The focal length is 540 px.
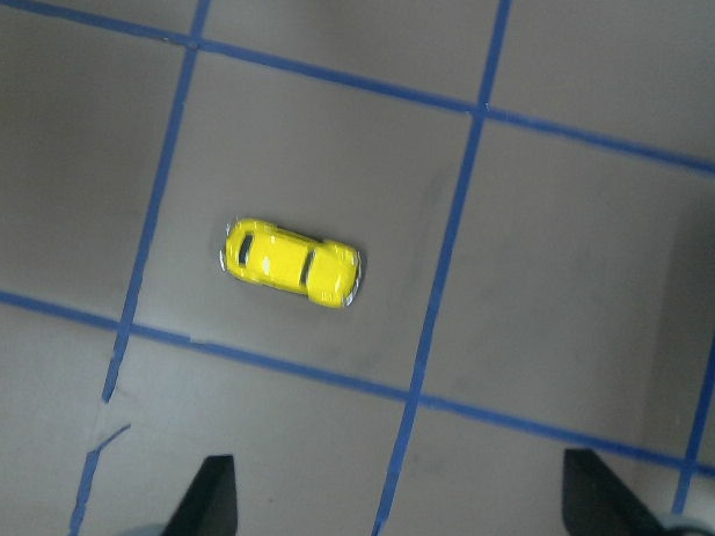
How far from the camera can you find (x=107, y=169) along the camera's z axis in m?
0.442

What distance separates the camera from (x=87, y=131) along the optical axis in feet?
1.447

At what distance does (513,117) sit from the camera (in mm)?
441

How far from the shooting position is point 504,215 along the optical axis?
0.442 metres

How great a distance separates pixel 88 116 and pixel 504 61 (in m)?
0.346

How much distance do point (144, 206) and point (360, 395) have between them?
238 millimetres

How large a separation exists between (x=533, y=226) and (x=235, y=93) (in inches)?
10.60

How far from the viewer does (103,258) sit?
1.456 feet

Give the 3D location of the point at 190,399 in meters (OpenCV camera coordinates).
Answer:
(-0.139, 0.110, 0.447)

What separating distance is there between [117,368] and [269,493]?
6.44 inches

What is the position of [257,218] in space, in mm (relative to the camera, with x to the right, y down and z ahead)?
(-83, -41, 445)

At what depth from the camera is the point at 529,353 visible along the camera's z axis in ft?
1.459

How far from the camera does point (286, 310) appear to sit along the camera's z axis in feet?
1.466

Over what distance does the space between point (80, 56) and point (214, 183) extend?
15.2cm

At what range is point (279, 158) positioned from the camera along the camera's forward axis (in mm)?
443

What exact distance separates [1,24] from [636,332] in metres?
0.585

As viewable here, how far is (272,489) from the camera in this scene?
44.8cm

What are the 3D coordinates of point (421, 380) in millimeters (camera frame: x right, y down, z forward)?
(53, 94, 446)
